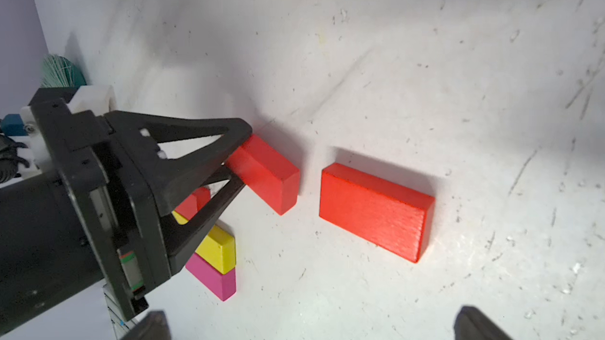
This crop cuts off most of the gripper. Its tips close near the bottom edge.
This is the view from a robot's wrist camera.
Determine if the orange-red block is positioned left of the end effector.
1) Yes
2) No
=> 2
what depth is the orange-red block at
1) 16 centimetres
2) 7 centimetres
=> 1
